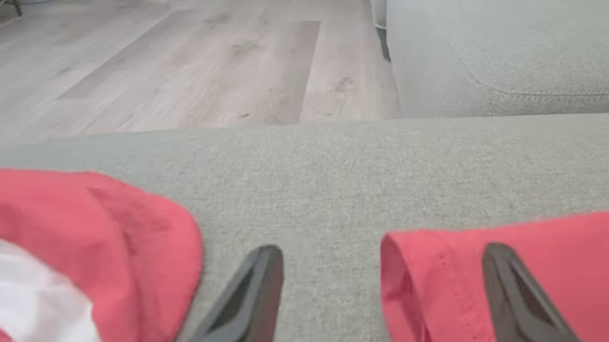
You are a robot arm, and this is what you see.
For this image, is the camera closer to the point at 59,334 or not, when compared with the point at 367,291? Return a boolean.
True
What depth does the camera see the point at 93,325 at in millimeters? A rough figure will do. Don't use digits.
One hundred seventy-five millimetres
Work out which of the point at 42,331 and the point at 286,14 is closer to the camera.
The point at 42,331
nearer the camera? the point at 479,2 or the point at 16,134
The point at 479,2
